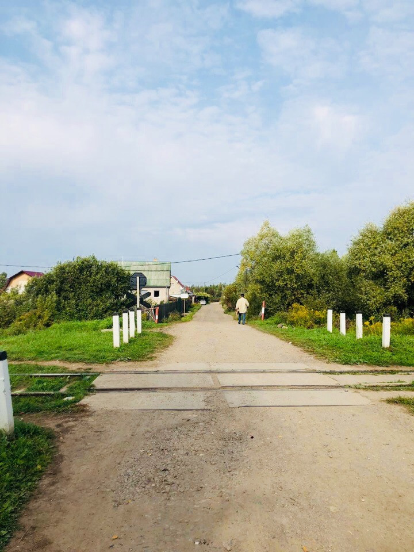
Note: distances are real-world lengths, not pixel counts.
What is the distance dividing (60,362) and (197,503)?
683 cm

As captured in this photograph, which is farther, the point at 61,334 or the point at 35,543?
the point at 61,334

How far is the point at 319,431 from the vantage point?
446 centimetres

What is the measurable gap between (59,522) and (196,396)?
3.26 m

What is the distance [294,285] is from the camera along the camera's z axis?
77.4 ft

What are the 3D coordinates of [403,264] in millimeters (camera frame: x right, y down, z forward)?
(11001, -626, 20891)

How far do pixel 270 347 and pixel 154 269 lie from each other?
41005 mm

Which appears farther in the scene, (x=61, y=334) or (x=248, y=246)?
(x=248, y=246)

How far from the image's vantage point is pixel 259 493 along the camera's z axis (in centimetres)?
310

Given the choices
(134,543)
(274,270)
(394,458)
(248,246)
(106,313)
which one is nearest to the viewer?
(134,543)

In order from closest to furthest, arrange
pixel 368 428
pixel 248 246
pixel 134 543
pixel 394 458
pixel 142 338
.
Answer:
pixel 134 543 → pixel 394 458 → pixel 368 428 → pixel 142 338 → pixel 248 246

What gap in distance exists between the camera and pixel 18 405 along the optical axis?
17.9 feet

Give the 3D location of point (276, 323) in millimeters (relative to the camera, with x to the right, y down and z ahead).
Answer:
(3914, 2680, 21125)

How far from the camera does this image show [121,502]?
9.90ft

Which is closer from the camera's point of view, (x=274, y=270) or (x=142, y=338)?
(x=142, y=338)

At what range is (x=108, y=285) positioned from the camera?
20266 millimetres

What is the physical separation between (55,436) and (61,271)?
54.2ft

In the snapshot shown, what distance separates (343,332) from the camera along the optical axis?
43.7 ft

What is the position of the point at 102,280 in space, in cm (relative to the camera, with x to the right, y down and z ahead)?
(-559, 23, 1992)

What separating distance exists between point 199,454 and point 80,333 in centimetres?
1029

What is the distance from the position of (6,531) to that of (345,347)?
28.7ft

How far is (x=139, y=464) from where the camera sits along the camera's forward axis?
144 inches

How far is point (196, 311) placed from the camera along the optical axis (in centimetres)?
5144
